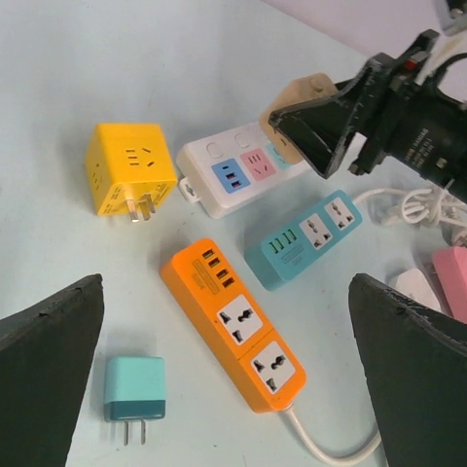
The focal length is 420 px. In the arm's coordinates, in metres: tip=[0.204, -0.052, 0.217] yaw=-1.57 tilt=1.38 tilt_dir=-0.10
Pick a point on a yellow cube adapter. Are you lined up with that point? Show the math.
Yellow cube adapter: pixel (130, 170)
Going straight down, the gripper lands at: (108, 371)
Offset right in the picture ≈ -0.010 m (measured parallel to the ground, though from here the point appears right of the landing spot)
Offset up in the picture ≈ 0.150 m
Picture right, in the arm's axes = (cos(yaw), sin(yaw)) = (cos(-1.57), sin(-1.57)) = (0.001, -1.000)
Picture up, in the arm's axes = (-sin(yaw), cos(yaw)) = (1.000, 0.001)
Move = offset right * picture right + offset up * picture up = -0.010 * (0.001, -1.000) + 0.150 * (1.000, 0.001) = (0.150, 0.010) m
Target = tip + move = (0.204, -0.052) + (0.150, 0.010) = (0.354, -0.042) m
Distance to move = sqrt(0.150^2 + 0.010^2) = 0.150 m
Lined up (within 0.02 m)? 0.150 >= 0.02, so no
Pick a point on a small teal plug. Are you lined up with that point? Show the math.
Small teal plug: pixel (136, 378)
Going straight down, the gripper lands at: (108, 371)
Offset right in the picture ≈ 0.020 m
Offset up in the picture ≈ -0.004 m
Picture right, in the arm's axes = (cos(yaw), sin(yaw)) = (cos(-1.57), sin(-1.57)) = (0.001, -1.000)
Picture up, in the arm's axes = (-sin(yaw), cos(yaw)) = (1.000, 0.001)
Move = offset right * picture right + offset up * picture up = 0.020 * (0.001, -1.000) + (-0.004) * (1.000, 0.001) = (-0.004, -0.020) m
Target = tip + move = (0.204, -0.052) + (-0.004, -0.020) = (0.200, -0.072) m
Distance to move = sqrt((-0.004)^2 + (-0.020)^2) = 0.02040 m
Lined up (within 0.02 m)? 0.02040 >= 0.02, so no
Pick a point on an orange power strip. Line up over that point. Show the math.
Orange power strip: pixel (199, 276)
Going straight down, the gripper lands at: (108, 371)
Offset right in the picture ≈ 0.066 m
Offset up in the picture ≈ 0.083 m
Picture right, in the arm's axes = (cos(yaw), sin(yaw)) = (cos(-1.57), sin(-1.57)) = (0.001, -1.000)
Picture up, in the arm's axes = (-sin(yaw), cos(yaw)) = (1.000, 0.001)
Move = offset right * picture right + offset up * picture up = 0.066 * (0.001, -1.000) + 0.083 * (1.000, 0.001) = (0.083, -0.066) m
Target = tip + move = (0.204, -0.052) + (0.083, -0.066) = (0.287, -0.118) m
Distance to move = sqrt(0.083^2 + (-0.066)^2) = 0.106 m
Already lined up (within 0.02 m)? 0.106 >= 0.02, so no
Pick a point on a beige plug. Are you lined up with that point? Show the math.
Beige plug: pixel (313, 87)
Going straight down, the gripper lands at: (108, 371)
Offset right in the picture ≈ 0.122 m
Offset up in the picture ≈ 0.229 m
Picture right, in the arm's axes = (cos(yaw), sin(yaw)) = (cos(-1.57), sin(-1.57)) = (0.001, -1.000)
Picture up, in the arm's axes = (-sin(yaw), cos(yaw)) = (1.000, 0.001)
Move = offset right * picture right + offset up * picture up = 0.122 * (0.001, -1.000) + 0.229 * (1.000, 0.001) = (0.229, -0.122) m
Target = tip + move = (0.204, -0.052) + (0.229, -0.122) = (0.433, -0.174) m
Distance to move = sqrt(0.229^2 + (-0.122)^2) = 0.259 m
Lined up (within 0.02 m)? 0.259 >= 0.02, so no
